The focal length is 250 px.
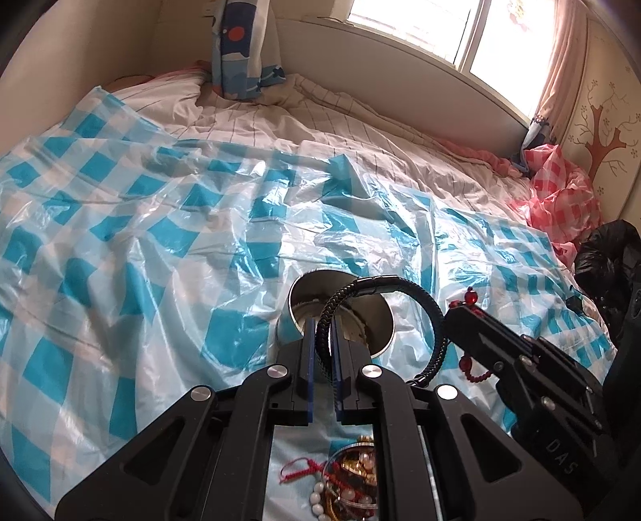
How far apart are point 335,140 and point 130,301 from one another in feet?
2.030

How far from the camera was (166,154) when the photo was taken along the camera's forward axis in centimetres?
35.9

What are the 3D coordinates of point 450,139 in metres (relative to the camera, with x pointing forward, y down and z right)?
(0.942, -0.573, 0.621)

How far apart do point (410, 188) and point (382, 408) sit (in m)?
0.553

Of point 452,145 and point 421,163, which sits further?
point 452,145

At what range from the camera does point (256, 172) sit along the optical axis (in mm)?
435

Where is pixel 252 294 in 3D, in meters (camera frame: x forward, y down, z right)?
(0.239, 0.034, -0.065)

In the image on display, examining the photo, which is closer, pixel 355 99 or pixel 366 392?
pixel 366 392

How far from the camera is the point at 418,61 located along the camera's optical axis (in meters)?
0.718

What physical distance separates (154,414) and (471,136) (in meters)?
1.380

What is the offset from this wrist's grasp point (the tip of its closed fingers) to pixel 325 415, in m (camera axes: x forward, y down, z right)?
(0.043, 0.091, 0.006)

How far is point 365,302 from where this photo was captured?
24.9cm

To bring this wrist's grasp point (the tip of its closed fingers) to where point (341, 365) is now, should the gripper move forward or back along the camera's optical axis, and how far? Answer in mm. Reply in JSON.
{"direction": "back", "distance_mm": 49}

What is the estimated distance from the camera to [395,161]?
614mm

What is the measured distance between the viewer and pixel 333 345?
97 mm

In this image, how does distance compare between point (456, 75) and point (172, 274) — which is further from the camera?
point (456, 75)

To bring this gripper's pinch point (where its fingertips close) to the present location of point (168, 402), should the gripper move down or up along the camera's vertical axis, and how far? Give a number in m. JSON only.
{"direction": "down", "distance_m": 0.067}

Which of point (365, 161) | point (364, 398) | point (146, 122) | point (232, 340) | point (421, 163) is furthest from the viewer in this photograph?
point (421, 163)

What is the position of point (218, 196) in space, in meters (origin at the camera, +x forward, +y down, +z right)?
(0.356, -0.100, -0.156)

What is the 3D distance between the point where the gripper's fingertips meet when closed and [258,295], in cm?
12.6

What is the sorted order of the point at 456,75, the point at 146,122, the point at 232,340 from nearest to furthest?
1. the point at 232,340
2. the point at 146,122
3. the point at 456,75

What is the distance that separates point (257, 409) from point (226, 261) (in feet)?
0.722

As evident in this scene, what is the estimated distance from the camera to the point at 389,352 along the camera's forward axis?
0.237 metres

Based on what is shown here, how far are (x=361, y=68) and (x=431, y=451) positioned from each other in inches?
42.65

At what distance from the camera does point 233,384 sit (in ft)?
0.540

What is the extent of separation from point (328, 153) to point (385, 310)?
1.336 ft

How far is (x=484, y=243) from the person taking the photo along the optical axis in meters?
0.478
